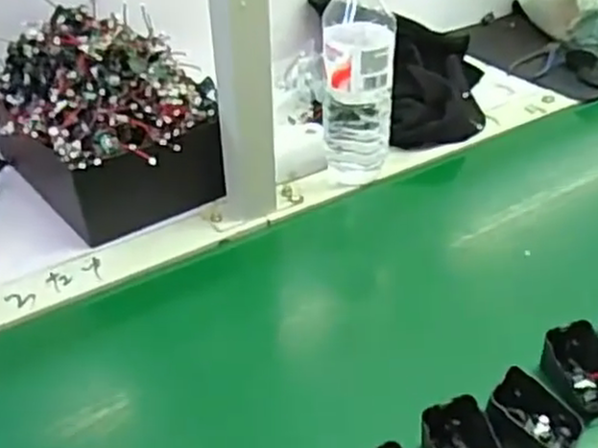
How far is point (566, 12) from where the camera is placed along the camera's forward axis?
107.3 cm

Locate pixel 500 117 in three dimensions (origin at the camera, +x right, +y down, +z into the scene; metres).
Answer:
(0.258, -0.135, 0.887)

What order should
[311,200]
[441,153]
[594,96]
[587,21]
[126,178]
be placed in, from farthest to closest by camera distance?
[587,21] → [594,96] → [441,153] → [311,200] → [126,178]

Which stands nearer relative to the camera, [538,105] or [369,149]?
[369,149]

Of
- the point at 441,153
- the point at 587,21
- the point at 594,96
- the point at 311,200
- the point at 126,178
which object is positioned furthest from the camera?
the point at 587,21

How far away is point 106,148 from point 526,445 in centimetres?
43.2

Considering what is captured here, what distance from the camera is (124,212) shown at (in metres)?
0.652

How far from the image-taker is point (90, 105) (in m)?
0.666

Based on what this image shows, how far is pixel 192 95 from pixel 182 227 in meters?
0.131

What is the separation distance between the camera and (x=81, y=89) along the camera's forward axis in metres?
0.678

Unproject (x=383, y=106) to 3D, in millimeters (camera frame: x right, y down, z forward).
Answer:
(88, -120, 728)

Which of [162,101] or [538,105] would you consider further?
[538,105]

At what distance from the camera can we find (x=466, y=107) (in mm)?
850

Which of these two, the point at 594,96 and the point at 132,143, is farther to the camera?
the point at 594,96

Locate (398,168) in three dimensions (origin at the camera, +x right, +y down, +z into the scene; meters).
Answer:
(0.116, -0.063, 0.802)

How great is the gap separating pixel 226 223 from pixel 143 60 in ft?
0.569

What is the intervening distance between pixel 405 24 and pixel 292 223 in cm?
37.2

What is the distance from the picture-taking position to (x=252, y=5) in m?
0.590

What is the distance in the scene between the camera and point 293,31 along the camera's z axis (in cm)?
98.0

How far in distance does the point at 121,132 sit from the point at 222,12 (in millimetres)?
147

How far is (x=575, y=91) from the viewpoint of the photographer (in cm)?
91.6

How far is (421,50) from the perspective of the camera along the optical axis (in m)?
0.924

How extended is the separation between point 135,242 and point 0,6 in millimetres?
291
